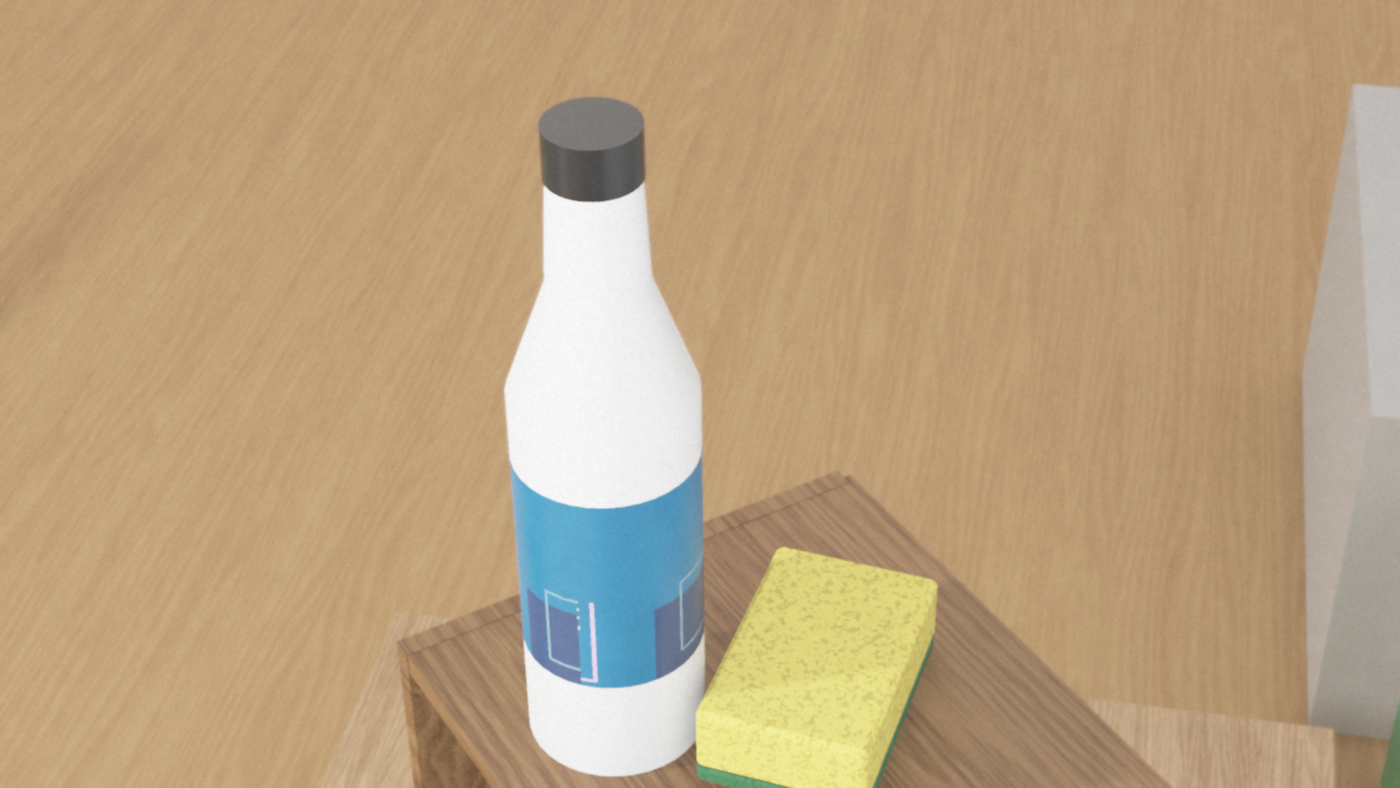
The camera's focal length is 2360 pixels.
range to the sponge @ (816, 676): 0.77 meters
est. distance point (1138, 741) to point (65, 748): 1.52 meters
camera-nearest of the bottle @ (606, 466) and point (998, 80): The bottle @ (606, 466)
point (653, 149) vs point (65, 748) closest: Point (65, 748)
